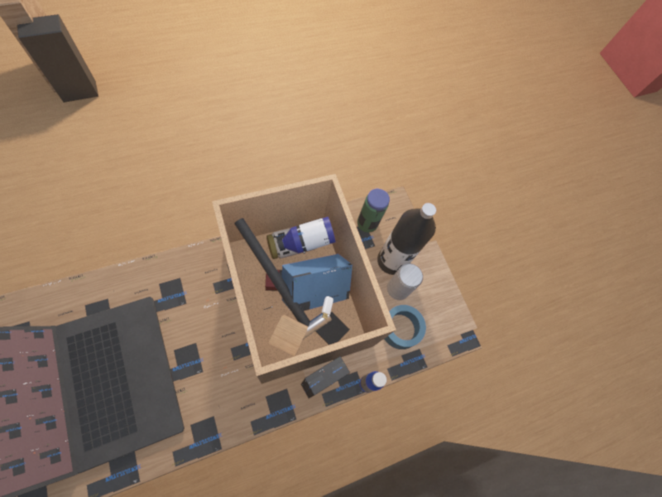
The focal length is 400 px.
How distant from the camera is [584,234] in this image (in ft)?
6.59

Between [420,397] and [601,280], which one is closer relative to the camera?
[420,397]

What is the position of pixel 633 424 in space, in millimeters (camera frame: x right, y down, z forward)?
(1273, 740, 1669)

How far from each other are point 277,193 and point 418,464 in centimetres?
105.3

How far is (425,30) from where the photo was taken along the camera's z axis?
2.46 m

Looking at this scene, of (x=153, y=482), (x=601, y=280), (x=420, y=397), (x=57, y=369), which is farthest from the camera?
(x=601, y=280)

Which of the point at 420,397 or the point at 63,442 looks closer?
the point at 63,442

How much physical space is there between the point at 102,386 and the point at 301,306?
1.632 feet

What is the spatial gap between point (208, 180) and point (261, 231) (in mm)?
909

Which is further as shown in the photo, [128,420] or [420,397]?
[420,397]

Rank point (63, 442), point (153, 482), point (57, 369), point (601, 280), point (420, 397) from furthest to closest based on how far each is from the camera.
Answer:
1. point (601, 280)
2. point (420, 397)
3. point (153, 482)
4. point (57, 369)
5. point (63, 442)

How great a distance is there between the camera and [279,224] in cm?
109.5

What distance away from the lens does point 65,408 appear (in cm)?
89.0

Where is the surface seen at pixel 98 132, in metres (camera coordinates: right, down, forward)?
(-1.118, -0.560, 1.910)

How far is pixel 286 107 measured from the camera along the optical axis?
82.74 inches

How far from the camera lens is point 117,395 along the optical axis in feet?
3.00

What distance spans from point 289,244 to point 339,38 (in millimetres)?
1878

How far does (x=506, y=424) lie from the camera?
1608mm

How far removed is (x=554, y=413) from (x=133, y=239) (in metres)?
1.93

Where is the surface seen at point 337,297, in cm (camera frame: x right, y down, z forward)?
(1.5, 12.1, 97.5)

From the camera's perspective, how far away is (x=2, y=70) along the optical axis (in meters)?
1.98

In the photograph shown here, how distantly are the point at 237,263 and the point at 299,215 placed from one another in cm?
21.6

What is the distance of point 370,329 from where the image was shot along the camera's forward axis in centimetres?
98.1
